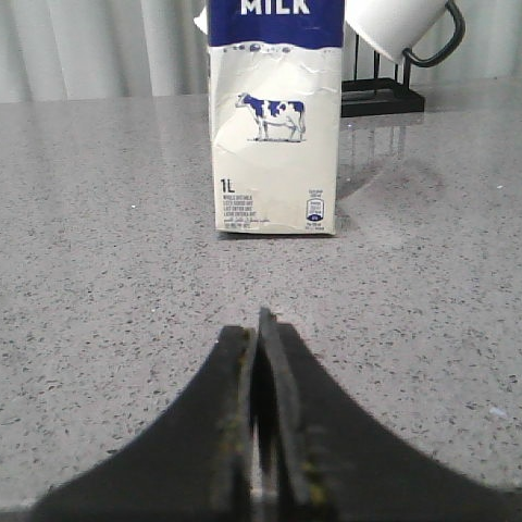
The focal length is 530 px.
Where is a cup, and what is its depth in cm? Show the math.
Position in the image: (392, 26)
Endpoints: (357, 33), (464, 33)
Apparent span = 464 - 357 = 107 px
Actual span ~ 10.6 cm
Distance = focal length * actual span / apparent span = 530 * 10.6 / 107 = 52.5 cm
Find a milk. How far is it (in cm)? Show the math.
Position in the image: (276, 49)
Endpoints: (210, 116), (338, 116)
Apparent span = 338 - 210 = 128 px
Actual span ~ 7.2 cm
Distance = focal length * actual span / apparent span = 530 * 7.2 / 128 = 29.8 cm
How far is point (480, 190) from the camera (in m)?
0.39
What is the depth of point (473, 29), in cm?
73.1
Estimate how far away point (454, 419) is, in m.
0.20
